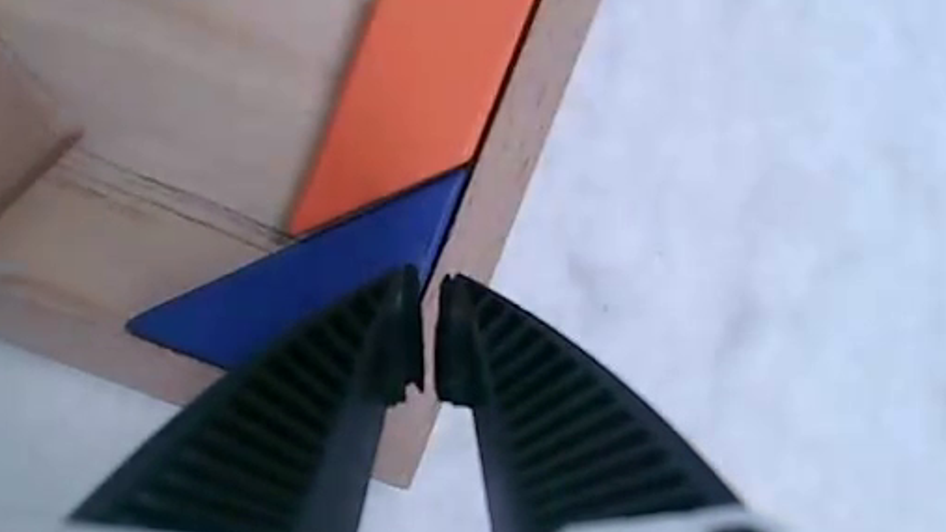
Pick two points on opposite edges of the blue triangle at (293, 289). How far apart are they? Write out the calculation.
Actual span ~ 5.6 cm
Endpoints: (169, 348), (450, 217)
Span in pixels = sqrt((450 - 169)**2 + (348 - 217)**2) = 310 px
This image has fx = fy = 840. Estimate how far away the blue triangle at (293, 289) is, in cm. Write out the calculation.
Distance from the camera = focal length * actual span / span in pixels = 840 * 5.6 / 310 = 15.2 cm
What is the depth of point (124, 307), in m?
0.157
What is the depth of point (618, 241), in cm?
15.8
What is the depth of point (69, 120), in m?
0.155
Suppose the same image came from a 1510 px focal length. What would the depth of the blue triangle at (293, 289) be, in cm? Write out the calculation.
Distance from the camera = focal length * actual span / span in pixels = 1510 * 5.6 / 310 = 27.3 cm
